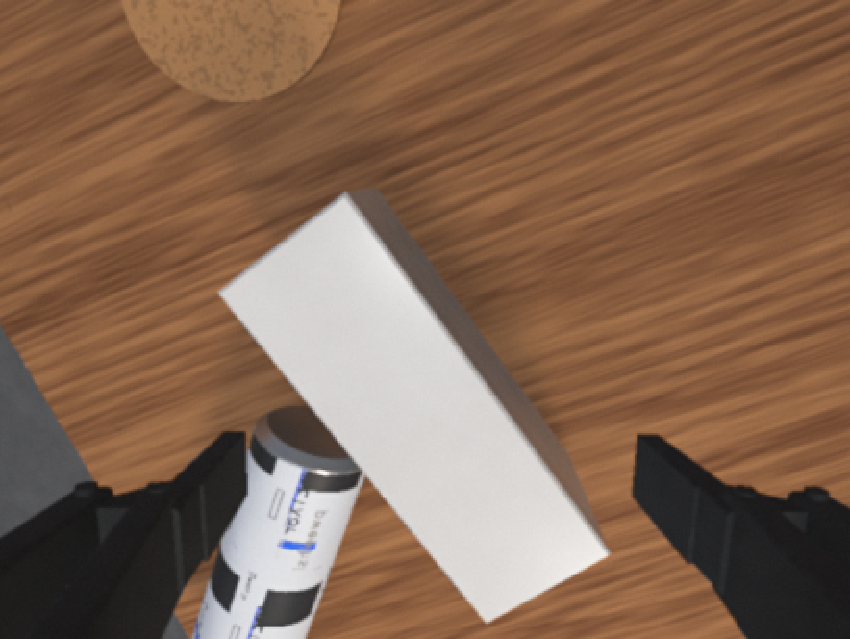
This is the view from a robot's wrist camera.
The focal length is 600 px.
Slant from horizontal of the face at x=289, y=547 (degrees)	13
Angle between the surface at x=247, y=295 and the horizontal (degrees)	0
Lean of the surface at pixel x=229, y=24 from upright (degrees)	90
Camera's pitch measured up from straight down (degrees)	13
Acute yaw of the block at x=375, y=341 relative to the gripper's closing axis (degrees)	53
